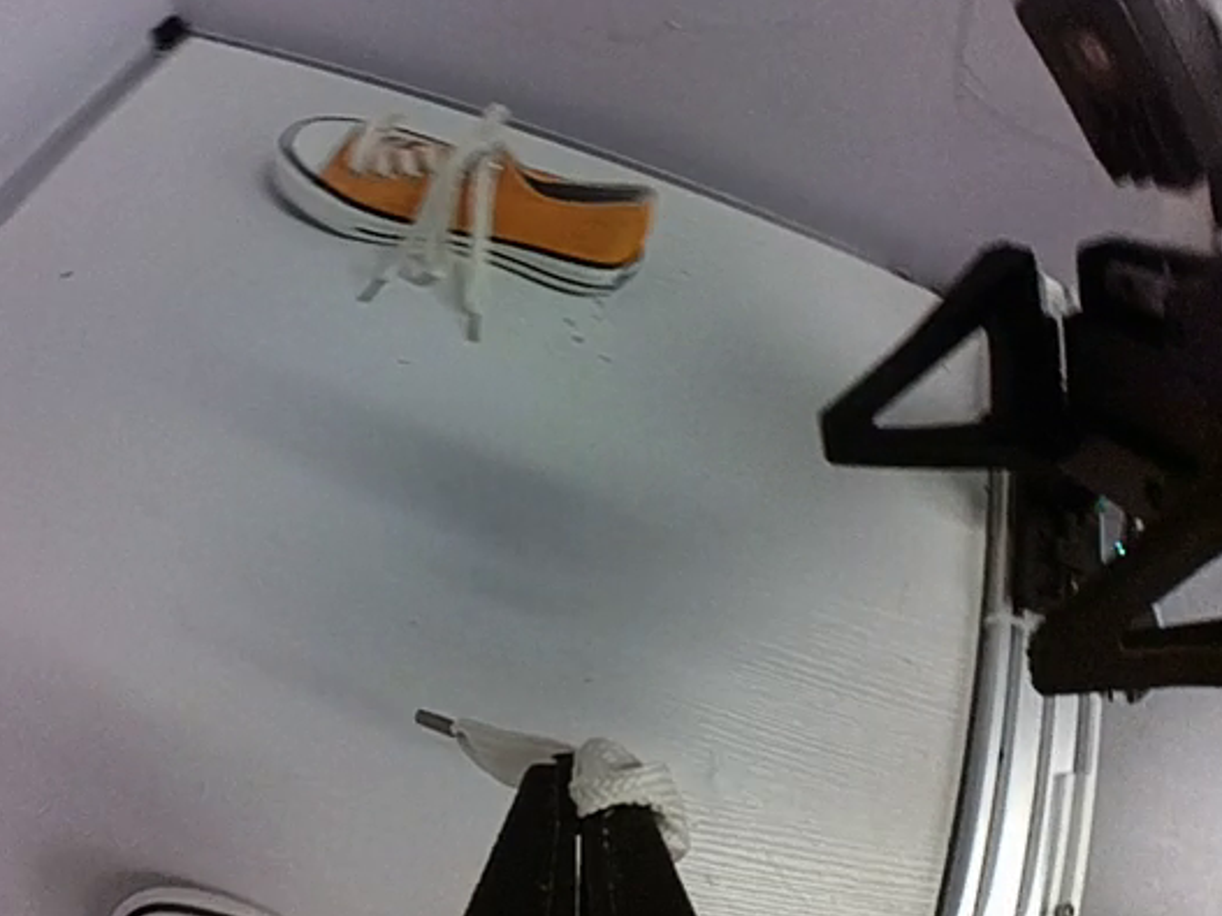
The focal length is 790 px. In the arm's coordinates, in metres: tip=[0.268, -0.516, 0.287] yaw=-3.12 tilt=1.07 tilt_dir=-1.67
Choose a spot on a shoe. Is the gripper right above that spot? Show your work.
Shoe: at (379, 182)
Spot straight below the gripper: (466, 844)
Error right in the image ≈ -0.085 m
Error up in the image ≈ 0.357 m
Image right, in the arm's axes = (cos(yaw), sin(yaw)) = (cos(-3.12), sin(-3.12)) = (-1.000, -0.022)
Image up, in the arm's axes = (-sin(yaw), cos(yaw)) = (0.022, -1.000)
Move = error right * image right + error up * image up = -0.085 * (-1.000, -0.022) + 0.357 * (0.022, -1.000) = (0.093, -0.355) m
Goal = tip + move = (0.268, -0.516) + (0.093, -0.355) = (0.361, -0.871) m
Length of the move = sqrt(0.093^2 + (-0.355)^2) = 0.367 m
Lined up (within 0.02 m)? 0.367 >= 0.02, so no
